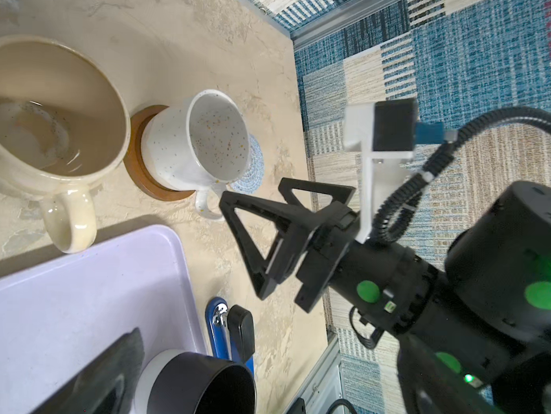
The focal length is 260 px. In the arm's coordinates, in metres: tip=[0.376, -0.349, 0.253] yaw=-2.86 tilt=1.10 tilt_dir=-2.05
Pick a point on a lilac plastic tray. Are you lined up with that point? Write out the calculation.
Lilac plastic tray: pixel (2, 340)
Where the gripper would land if lowered vertically: (48, 302)
Gap right in the picture ≈ -0.025 m
Gap up in the picture ≈ -0.024 m
Picture right, in the arm's axes = (cos(yaw), sin(yaw)) = (cos(-2.86), sin(-2.86)) = (-0.961, -0.278)
Picture up, in the arm's axes = (-sin(yaw), cos(yaw)) = (0.278, -0.961)
Move = gap right × picture right + gap up × picture up = -0.025 × (-0.961, -0.278) + (-0.024) × (0.278, -0.961) = (0.017, 0.030) m
Target = tip + move = (0.376, -0.349) + (0.017, 0.030) = (0.393, -0.319) m
Length of the move = √(0.017² + 0.030²) = 0.034 m
Lined up (within 0.02 m)? 0.034 ≥ 0.02, so no
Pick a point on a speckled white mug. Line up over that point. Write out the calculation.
Speckled white mug: pixel (180, 150)
Where the gripper would land if lowered vertically: (48, 302)
Gap right in the picture ≈ 0.054 m
Gap up in the picture ≈ 0.126 m
Picture right, in the arm's axes = (cos(yaw), sin(yaw)) = (cos(-2.86), sin(-2.86)) = (-0.961, -0.278)
Picture up, in the arm's axes = (-sin(yaw), cos(yaw)) = (0.278, -0.961)
Move = gap right × picture right + gap up × picture up = 0.054 × (-0.961, -0.278) + 0.126 × (0.278, -0.961) = (-0.017, -0.136) m
Target = tip + move = (0.376, -0.349) + (-0.017, -0.136) = (0.359, -0.485) m
Length of the move = √((-0.017)² + (-0.136)²) = 0.137 m
Lined up to begin with (within 0.02 m)? 0.137 ≥ 0.02, so no
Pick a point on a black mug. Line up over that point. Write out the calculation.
Black mug: pixel (195, 391)
Where the gripper would land if lowered vertically: (48, 302)
Gap right in the picture ≈ 0.088 m
Gap up in the picture ≈ -0.069 m
Picture right, in the arm's axes = (cos(yaw), sin(yaw)) = (cos(-2.86), sin(-2.86)) = (-0.961, -0.278)
Picture up, in the arm's axes = (-sin(yaw), cos(yaw)) = (0.278, -0.961)
Move = gap right × picture right + gap up × picture up = 0.088 × (-0.961, -0.278) + (-0.069) × (0.278, -0.961) = (-0.104, 0.042) m
Target = tip + move = (0.376, -0.349) + (-0.104, 0.042) = (0.272, -0.307) m
Length of the move = √((-0.104)² + 0.042²) = 0.112 m
Lined up to begin with (within 0.02 m)? 0.112 ≥ 0.02, so no
